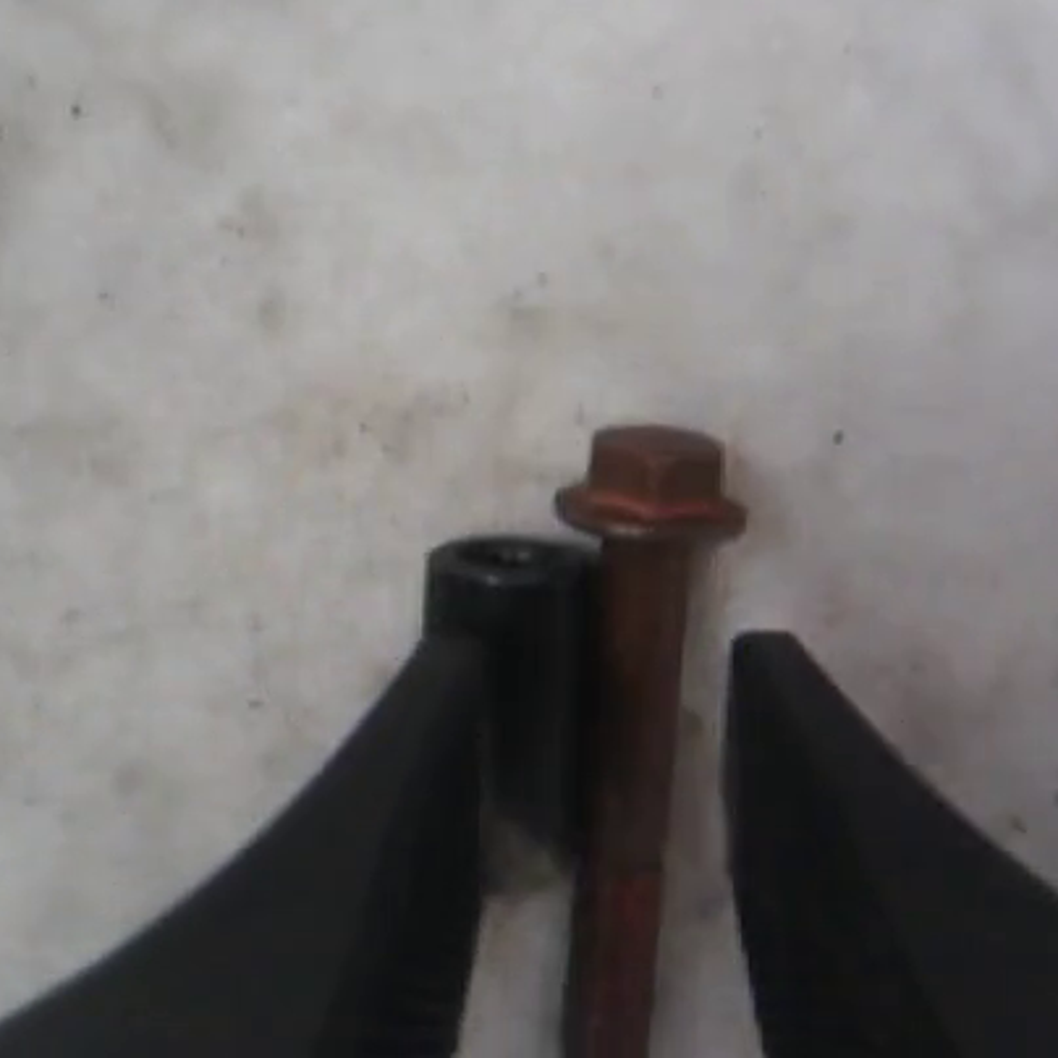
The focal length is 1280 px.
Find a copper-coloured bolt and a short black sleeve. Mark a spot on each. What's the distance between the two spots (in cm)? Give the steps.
Copper-coloured bolt: at (642, 690), depth ≈ 13.5 cm
Short black sleeve: at (511, 679), depth ≈ 13.1 cm
Difference across the image ≈ 1.4 cm
Depth difference = 13.5 − 13.1 = 0.4 cm
Straight-line distance = √(difference across the image² + depth difference²) = √(1.4² + 0.4²) = 1.5 cm
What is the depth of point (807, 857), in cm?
8.8
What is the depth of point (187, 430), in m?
0.146
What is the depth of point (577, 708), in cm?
13.4
